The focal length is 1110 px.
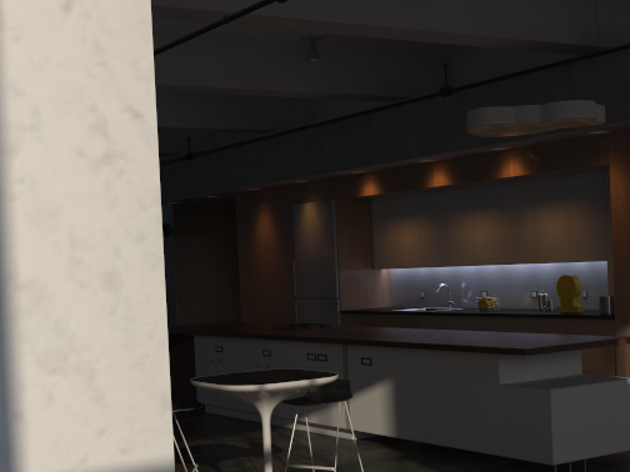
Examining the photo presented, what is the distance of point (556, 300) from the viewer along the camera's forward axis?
11873 millimetres

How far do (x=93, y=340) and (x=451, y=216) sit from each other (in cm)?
1185

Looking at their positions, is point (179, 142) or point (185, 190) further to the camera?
point (179, 142)

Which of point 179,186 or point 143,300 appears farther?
point 179,186

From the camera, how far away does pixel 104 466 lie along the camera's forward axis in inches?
48.2

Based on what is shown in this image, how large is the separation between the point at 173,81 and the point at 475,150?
3.09 metres

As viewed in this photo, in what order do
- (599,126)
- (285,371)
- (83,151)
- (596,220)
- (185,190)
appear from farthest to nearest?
(185,190) > (596,220) > (599,126) > (285,371) > (83,151)

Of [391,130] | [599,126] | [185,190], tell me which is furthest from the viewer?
[185,190]

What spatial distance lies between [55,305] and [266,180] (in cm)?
1322

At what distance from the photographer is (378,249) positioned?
14148mm

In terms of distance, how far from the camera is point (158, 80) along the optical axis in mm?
10868

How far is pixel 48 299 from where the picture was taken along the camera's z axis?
3.94ft

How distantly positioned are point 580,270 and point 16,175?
10.9 m

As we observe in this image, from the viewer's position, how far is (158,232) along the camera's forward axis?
4.18ft

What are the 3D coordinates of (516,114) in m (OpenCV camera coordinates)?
(1.55, -0.93, 8.59)

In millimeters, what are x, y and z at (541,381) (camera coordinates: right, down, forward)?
(1751, 1124, 8507)

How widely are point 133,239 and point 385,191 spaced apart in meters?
11.9

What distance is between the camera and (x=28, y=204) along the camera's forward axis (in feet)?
3.91

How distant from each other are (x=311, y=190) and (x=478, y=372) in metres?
6.16

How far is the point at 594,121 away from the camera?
28.7ft

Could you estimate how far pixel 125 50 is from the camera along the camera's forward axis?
1265 millimetres

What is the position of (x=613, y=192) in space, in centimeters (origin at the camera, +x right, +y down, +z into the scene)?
(272, -39, 1018)

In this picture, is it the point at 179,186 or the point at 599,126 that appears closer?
the point at 599,126
